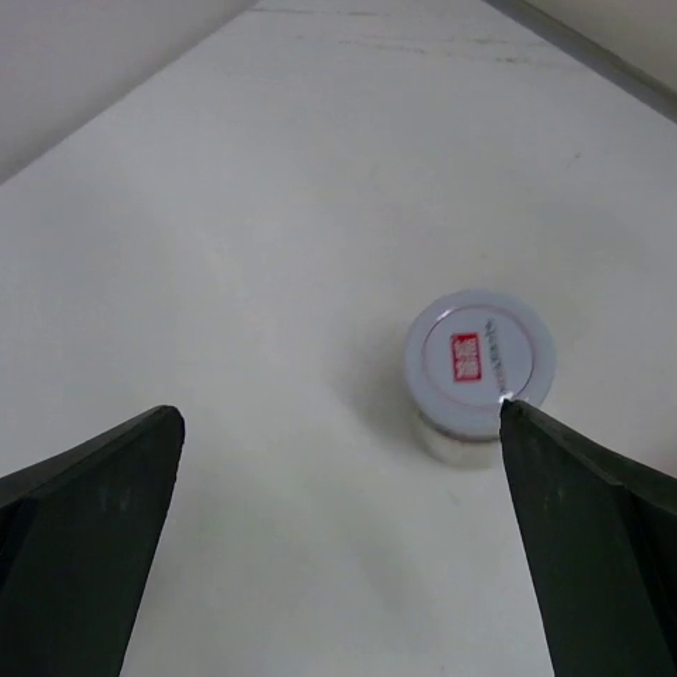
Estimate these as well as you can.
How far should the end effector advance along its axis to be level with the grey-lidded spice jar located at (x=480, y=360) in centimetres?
Around 5.6 cm forward.
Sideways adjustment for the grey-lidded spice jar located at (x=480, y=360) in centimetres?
5.3 cm right to line up with the grey-lidded spice jar located at (x=480, y=360).
